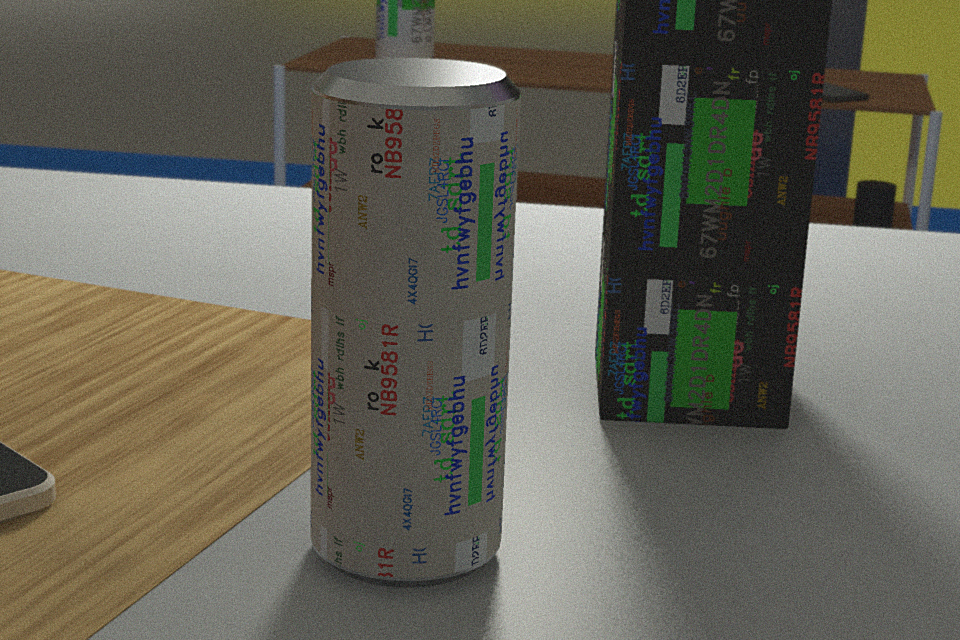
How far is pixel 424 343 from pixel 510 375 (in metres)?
0.19

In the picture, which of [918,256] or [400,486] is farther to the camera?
[918,256]

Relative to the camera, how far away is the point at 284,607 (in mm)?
409

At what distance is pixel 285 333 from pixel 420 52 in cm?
158.8

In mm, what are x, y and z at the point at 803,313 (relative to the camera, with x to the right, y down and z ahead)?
(137, -3, 669)

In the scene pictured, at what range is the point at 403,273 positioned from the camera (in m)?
0.39

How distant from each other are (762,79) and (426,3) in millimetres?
1688

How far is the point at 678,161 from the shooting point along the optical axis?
0.51m

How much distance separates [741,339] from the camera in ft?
1.74

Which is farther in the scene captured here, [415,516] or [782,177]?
[782,177]

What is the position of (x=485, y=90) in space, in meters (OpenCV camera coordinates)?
(0.001, -0.056, 0.387)

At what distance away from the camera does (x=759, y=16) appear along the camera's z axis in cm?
49.8

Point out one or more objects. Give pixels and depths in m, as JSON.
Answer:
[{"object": "can", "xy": [411, 315], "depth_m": 0.394}]

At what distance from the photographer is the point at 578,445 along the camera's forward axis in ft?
1.71

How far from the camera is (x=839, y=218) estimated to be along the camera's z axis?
223.4 cm

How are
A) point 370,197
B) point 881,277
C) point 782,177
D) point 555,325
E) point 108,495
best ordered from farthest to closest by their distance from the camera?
1. point 881,277
2. point 555,325
3. point 782,177
4. point 108,495
5. point 370,197

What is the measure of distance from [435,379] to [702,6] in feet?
0.56

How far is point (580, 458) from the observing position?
20.09 inches
